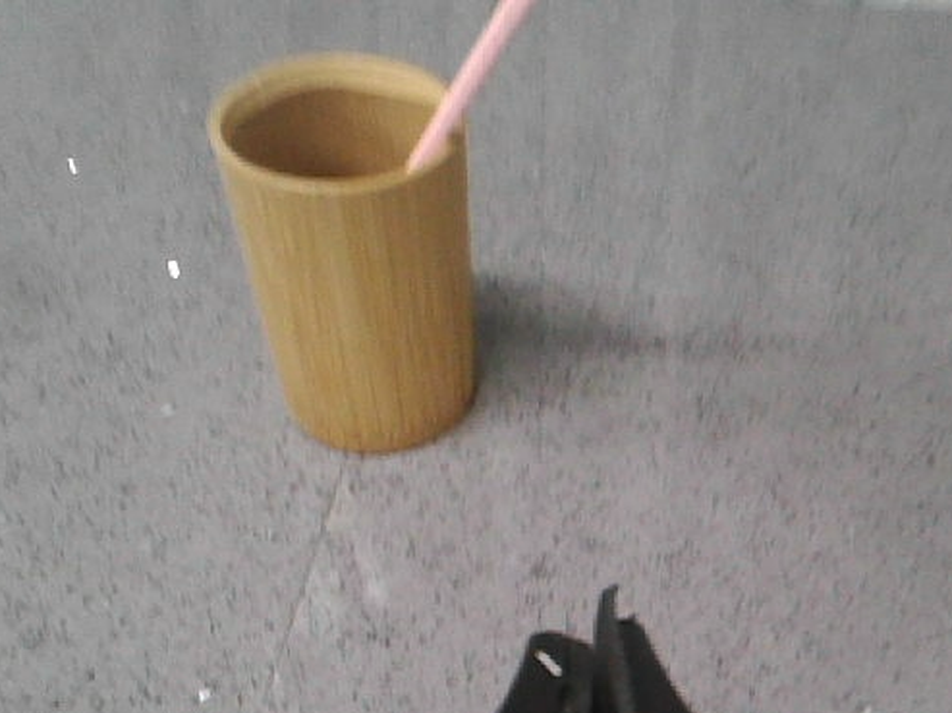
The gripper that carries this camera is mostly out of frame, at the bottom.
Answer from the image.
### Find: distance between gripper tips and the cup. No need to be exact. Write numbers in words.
Twenty-two centimetres

